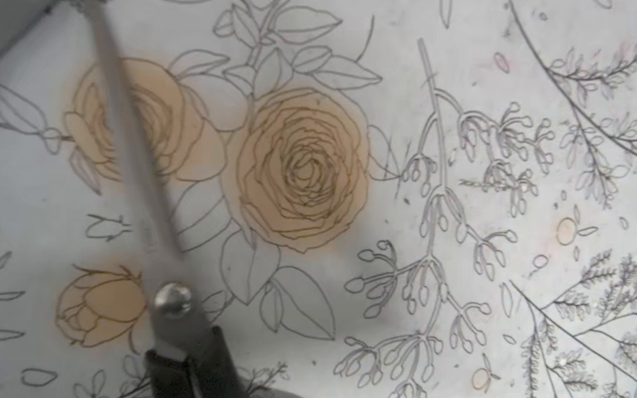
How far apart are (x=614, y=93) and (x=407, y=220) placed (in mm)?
86

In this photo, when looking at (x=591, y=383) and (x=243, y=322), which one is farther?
(x=591, y=383)

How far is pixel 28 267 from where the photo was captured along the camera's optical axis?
0.082m

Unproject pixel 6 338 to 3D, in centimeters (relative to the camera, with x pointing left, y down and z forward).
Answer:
(6.8, 2.8, 8.2)

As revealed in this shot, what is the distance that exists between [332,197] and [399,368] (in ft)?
0.177

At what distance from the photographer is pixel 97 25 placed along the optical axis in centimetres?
8.4

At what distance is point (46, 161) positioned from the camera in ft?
0.269

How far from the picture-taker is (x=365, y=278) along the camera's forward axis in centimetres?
11.5

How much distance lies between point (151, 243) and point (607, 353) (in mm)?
167

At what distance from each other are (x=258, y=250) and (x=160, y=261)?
24 millimetres

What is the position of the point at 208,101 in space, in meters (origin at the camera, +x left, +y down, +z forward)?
(0.026, -0.021, 0.094)

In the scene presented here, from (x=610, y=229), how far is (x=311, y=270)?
0.113 metres

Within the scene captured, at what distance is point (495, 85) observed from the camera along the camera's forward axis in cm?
12.7

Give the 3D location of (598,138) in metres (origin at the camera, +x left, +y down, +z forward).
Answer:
(-0.092, -0.018, 0.145)

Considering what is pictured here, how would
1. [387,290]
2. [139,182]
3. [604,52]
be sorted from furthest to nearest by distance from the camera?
[604,52], [387,290], [139,182]

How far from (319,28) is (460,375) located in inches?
4.21

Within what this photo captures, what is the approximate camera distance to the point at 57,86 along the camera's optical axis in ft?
0.269

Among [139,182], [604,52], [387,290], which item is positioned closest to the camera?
[139,182]

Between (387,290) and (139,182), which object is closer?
(139,182)

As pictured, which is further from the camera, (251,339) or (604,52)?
(604,52)

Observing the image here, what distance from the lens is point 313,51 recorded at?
0.103m

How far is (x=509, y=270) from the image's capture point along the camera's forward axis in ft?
0.447

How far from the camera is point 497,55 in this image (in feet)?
0.412
